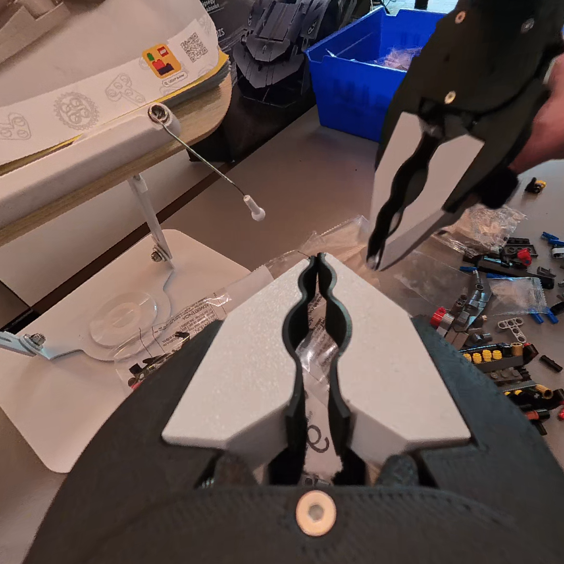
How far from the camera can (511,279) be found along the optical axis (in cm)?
28.2

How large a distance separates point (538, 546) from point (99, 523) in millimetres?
69

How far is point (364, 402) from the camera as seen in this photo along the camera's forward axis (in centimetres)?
6.8

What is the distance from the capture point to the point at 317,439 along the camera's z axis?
204 millimetres

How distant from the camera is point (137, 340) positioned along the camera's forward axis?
311 mm

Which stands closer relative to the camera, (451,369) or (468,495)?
(468,495)

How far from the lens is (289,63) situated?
1.577 ft

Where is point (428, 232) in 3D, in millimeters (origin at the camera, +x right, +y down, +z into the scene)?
(97, -32, 201)

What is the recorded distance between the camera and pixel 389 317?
0.302ft

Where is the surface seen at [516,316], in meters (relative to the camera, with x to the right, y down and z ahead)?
(0.216, 0.032, 0.269)

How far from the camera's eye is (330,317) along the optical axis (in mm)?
104

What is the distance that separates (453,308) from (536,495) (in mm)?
236

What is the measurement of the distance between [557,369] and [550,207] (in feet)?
0.691

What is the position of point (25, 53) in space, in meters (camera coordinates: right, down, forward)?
(-0.129, -0.116, 0.185)

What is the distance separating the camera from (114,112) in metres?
0.199

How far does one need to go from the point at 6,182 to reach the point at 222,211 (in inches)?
10.24

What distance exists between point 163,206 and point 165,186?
4.2 centimetres

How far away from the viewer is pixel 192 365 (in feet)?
0.270
